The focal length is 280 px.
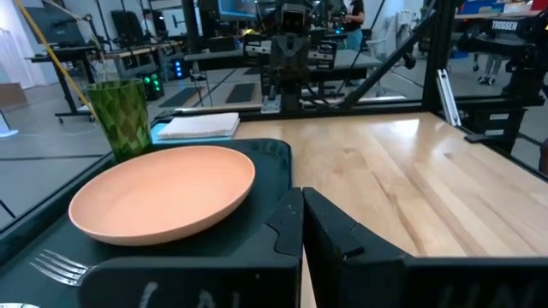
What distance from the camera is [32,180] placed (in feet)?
8.07

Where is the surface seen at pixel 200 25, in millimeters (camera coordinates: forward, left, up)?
(1127, 309, 540)

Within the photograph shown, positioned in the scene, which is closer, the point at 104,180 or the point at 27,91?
the point at 104,180

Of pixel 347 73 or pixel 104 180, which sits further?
pixel 347 73

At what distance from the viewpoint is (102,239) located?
0.31 metres

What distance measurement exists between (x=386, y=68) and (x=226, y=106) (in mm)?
448

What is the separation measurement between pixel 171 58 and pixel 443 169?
574.1 centimetres

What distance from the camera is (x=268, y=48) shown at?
551 millimetres

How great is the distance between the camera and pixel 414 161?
18.60 inches

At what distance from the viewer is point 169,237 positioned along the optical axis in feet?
1.00

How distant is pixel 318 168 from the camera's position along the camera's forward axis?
47.7cm

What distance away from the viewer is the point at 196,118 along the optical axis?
2.400 ft

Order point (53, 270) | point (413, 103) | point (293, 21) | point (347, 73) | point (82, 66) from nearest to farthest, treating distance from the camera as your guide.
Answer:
point (53, 270) < point (293, 21) < point (413, 103) < point (347, 73) < point (82, 66)

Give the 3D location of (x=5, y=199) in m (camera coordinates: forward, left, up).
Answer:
(2.165, 2.133, -0.335)

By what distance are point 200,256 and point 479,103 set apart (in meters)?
0.74

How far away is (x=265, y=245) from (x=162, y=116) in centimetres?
79.4

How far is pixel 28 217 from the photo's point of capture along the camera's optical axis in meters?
0.37
